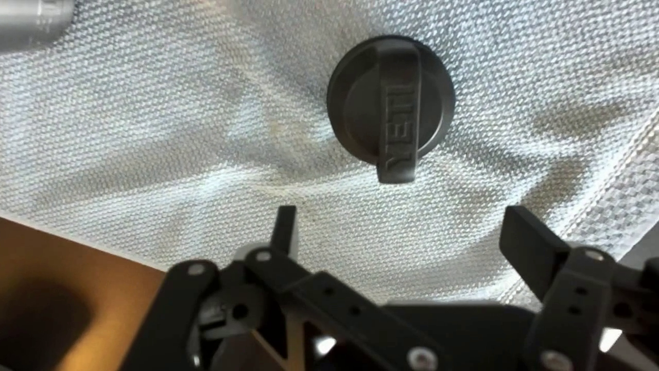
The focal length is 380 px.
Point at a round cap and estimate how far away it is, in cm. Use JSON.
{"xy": [389, 89], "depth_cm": 18.1}
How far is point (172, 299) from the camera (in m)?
0.095
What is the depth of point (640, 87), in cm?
25.5
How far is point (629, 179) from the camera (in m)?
0.284
